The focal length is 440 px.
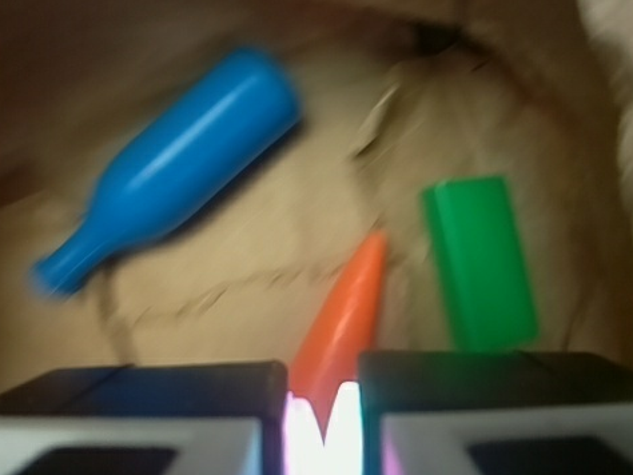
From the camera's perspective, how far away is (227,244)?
0.541ft

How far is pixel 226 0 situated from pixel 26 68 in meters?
0.069

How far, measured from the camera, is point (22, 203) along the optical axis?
162 mm

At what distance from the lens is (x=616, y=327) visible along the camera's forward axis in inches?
6.03

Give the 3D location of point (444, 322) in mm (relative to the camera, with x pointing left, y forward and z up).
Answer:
(-47, 163, -31)

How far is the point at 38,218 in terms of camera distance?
16.2 centimetres

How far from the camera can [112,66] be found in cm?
14.8

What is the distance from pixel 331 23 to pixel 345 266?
92mm

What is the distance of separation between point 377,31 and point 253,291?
110mm

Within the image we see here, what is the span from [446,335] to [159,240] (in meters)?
0.113

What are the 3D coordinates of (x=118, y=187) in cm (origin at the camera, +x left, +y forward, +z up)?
(6.4, 14.0, 1.6)

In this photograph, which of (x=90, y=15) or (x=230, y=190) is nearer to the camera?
(x=90, y=15)

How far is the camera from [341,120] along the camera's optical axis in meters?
0.167

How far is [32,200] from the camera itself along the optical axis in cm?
16.2

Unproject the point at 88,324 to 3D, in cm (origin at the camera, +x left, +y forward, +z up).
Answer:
(8.6, 16.2, -3.3)

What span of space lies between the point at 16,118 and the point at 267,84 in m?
0.092

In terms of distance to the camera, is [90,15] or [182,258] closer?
[90,15]

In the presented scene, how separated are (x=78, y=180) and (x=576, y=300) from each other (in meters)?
0.193

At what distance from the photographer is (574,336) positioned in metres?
0.162

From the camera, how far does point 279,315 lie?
164 mm
